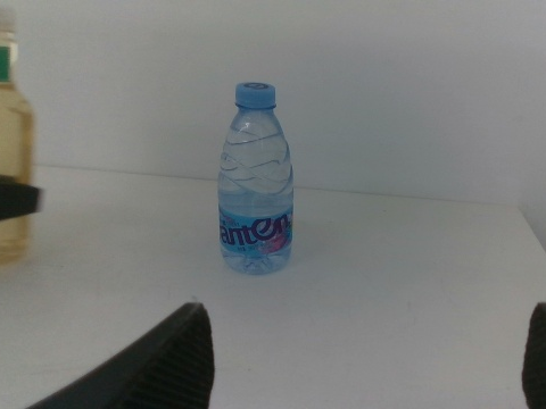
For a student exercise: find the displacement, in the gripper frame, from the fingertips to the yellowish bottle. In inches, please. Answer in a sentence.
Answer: The move is 10.8 inches to the left, 0.1 inches up and 12.1 inches forward.
